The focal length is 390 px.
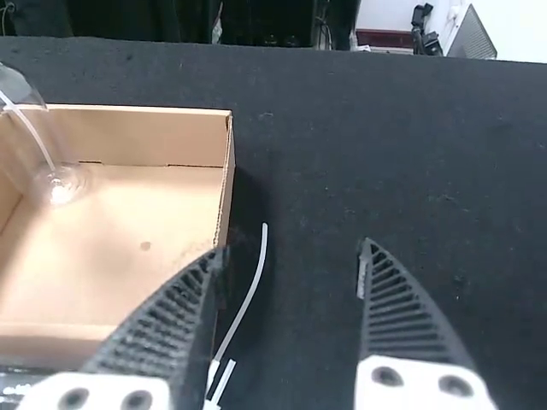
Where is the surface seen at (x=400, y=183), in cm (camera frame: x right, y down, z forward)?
(11.6, -1.5, 34.2)

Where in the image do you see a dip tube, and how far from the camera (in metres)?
[254, 283], 0.282 metres

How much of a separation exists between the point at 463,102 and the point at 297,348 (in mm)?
317

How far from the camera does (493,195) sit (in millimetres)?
336

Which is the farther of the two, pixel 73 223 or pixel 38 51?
pixel 38 51

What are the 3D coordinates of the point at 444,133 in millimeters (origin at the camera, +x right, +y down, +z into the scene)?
(173, -65, 383)

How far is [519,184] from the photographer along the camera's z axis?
13.54 inches

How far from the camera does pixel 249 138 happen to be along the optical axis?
376 mm

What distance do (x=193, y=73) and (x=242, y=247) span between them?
247 millimetres

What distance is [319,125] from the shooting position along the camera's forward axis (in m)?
0.39

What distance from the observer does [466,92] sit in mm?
424

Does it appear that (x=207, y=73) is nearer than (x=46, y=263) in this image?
No

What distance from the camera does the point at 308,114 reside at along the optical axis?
398 mm

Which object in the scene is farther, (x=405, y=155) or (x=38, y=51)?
(x=38, y=51)

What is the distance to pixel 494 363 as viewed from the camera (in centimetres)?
25.0

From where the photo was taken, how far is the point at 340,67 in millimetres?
456

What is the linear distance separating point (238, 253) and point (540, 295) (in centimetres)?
22.1

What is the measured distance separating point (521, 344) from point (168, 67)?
43.3 cm
